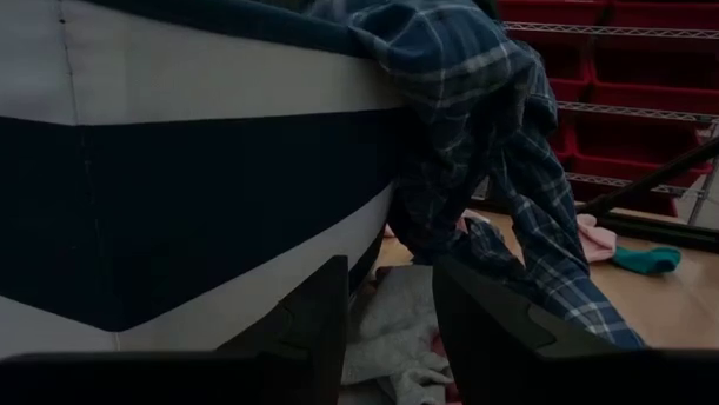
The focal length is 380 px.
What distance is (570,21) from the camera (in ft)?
6.29

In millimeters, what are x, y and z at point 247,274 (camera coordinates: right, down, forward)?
(-45, 29, 153)

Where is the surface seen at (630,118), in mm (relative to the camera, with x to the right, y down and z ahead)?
(1426, -443, 1989)

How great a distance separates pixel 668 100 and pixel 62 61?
2.45m

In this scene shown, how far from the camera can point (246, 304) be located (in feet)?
0.52

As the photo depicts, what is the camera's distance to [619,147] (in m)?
2.06

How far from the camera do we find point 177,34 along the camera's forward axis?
0.09 meters

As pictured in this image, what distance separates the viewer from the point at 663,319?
1.387ft

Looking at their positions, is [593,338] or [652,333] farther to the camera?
[652,333]

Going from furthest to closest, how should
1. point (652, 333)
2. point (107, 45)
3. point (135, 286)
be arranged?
point (652, 333)
point (135, 286)
point (107, 45)

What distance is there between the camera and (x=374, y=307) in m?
0.34

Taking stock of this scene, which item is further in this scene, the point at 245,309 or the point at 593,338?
the point at 245,309

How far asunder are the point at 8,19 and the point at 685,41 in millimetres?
2488

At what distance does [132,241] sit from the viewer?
10.4 cm

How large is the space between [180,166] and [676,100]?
2.43m

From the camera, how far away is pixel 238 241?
0.14 m

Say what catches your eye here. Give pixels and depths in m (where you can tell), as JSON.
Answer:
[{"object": "plaid shirt", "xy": [487, 123]}, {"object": "navy white-striped bin", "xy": [182, 170], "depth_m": 0.110}, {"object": "grey garment", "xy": [392, 339], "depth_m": 0.300}, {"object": "teal sock", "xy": [646, 260], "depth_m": 0.529}]

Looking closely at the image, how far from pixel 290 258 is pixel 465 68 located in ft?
0.44
